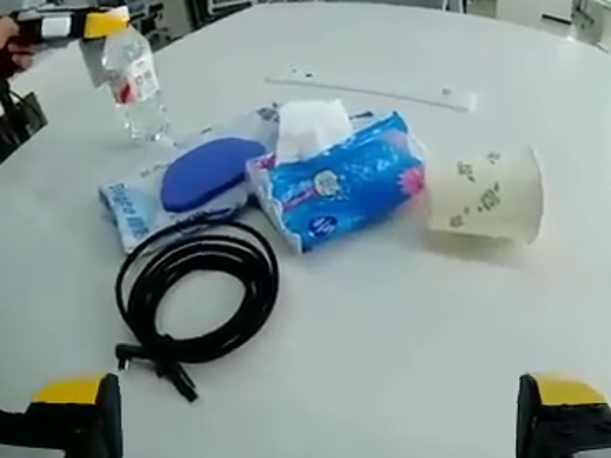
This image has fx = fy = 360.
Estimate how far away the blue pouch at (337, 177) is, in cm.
27.0
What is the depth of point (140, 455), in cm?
16.7
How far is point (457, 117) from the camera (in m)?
0.384
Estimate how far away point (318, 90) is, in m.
0.463
